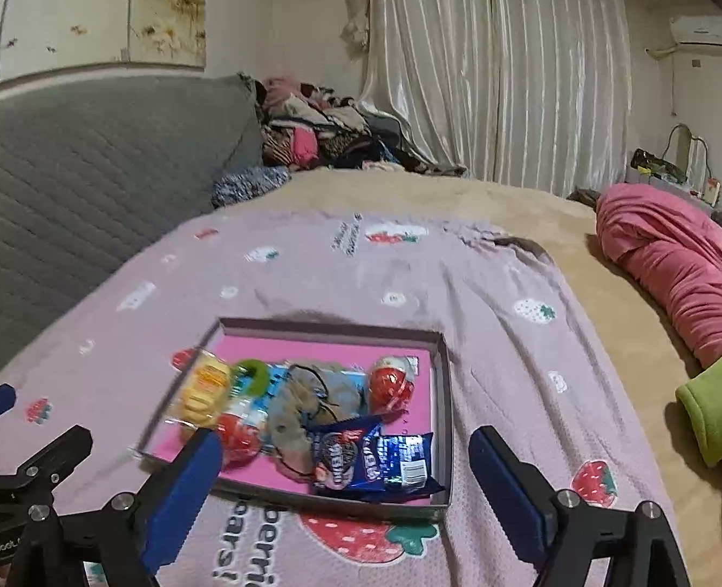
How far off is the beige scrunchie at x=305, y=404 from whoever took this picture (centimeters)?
about 28.8cm

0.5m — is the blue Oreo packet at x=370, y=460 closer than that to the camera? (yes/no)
yes

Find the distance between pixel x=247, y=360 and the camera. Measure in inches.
about 14.8in

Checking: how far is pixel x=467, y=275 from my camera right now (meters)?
about 0.565m

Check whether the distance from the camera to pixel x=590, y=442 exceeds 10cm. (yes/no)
yes

